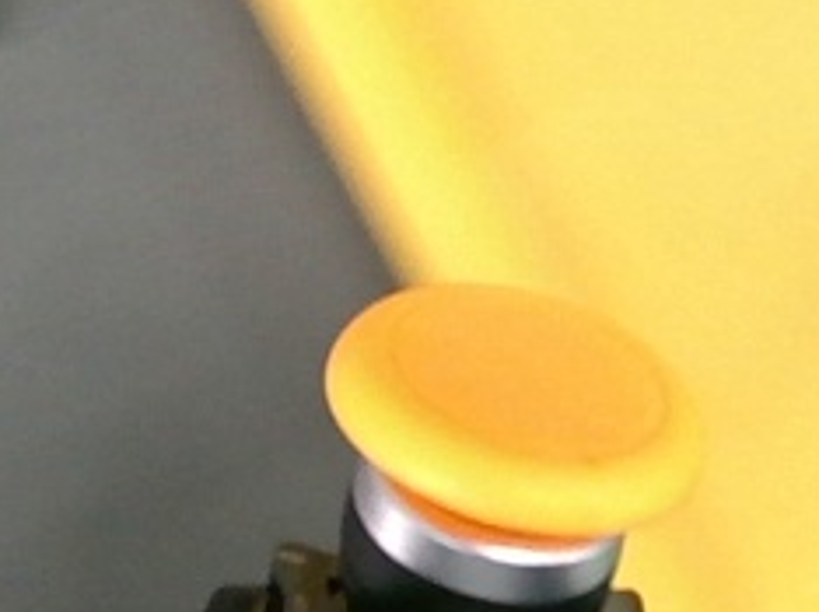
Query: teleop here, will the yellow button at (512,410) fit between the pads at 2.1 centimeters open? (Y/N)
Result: N
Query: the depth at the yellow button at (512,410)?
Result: about 13.4 centimeters
